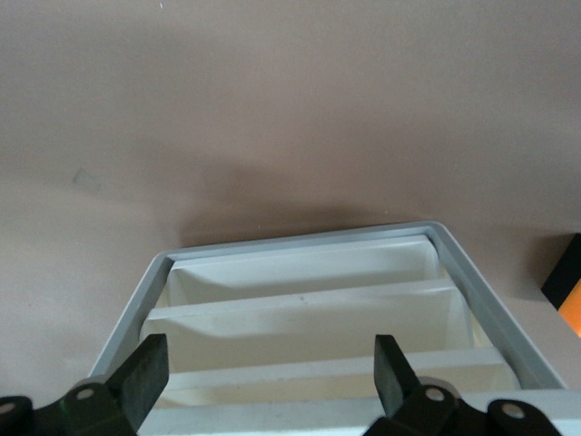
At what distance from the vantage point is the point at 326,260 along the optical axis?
0.339 meters

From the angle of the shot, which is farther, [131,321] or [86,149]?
[86,149]

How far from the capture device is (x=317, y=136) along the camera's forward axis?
0.305 meters

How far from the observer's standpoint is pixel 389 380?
0.127 metres

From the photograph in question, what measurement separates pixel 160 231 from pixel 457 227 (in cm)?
29.9

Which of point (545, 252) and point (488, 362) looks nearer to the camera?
point (488, 362)

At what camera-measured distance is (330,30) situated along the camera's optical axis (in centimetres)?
26.5

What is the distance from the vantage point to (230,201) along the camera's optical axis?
0.340 m

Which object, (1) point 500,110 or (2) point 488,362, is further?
(1) point 500,110

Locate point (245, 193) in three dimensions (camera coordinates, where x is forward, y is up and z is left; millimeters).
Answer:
(335, 27, 45)

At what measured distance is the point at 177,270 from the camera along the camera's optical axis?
0.344 metres

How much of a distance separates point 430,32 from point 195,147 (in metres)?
0.212

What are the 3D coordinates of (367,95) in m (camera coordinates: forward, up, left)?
(0.287, 0.103, -0.060)

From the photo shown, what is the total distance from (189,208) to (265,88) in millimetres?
138

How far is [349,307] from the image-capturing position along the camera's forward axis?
0.916ft

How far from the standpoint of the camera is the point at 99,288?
403mm

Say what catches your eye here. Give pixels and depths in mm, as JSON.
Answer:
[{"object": "stacked drawer fronts", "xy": [300, 319], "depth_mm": 286}]

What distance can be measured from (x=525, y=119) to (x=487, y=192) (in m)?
0.068
